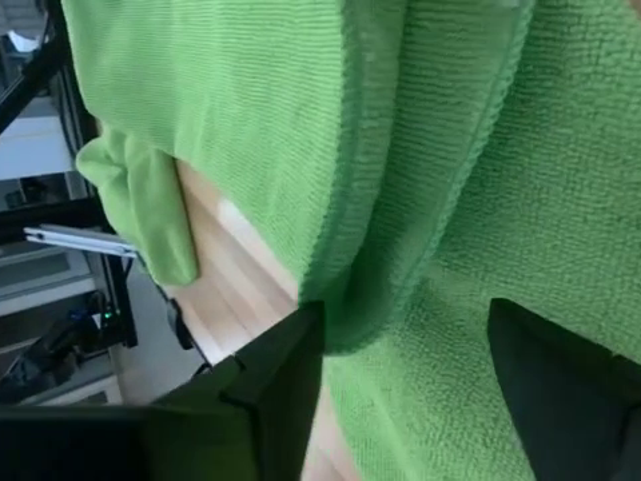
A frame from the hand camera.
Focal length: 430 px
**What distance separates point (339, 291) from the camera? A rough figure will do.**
5 inches

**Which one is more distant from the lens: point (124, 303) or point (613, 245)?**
point (124, 303)

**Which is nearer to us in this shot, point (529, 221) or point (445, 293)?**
point (529, 221)

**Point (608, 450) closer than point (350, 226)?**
yes

